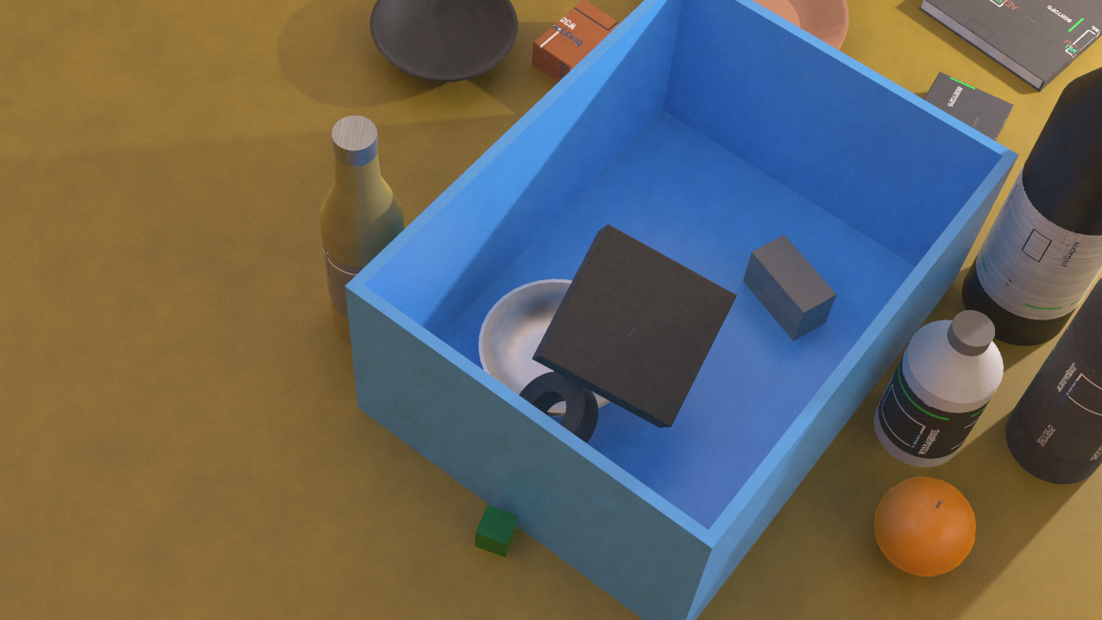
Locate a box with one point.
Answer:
[634,326]

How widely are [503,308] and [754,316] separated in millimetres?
204

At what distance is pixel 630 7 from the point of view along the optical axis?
139.1 cm

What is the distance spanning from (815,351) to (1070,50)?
416 millimetres

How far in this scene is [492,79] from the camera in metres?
1.335

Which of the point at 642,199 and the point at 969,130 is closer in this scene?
the point at 969,130

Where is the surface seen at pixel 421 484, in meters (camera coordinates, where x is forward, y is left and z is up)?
(1.120, 0.096, -0.130)

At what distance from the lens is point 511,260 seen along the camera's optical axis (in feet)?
4.004

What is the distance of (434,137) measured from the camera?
1.296 metres

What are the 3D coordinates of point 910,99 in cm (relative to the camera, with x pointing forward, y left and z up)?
(112.5, -26.9, 15.8)

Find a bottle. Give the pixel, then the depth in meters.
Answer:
(939,389), 1.065 meters

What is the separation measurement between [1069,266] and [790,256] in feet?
0.688

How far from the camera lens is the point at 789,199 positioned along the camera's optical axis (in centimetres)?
127.8

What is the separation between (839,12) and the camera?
137.3cm

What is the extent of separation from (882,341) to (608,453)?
0.737 feet

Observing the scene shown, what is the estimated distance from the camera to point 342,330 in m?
1.170

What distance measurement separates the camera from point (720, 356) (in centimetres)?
119.1

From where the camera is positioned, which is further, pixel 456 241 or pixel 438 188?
pixel 438 188
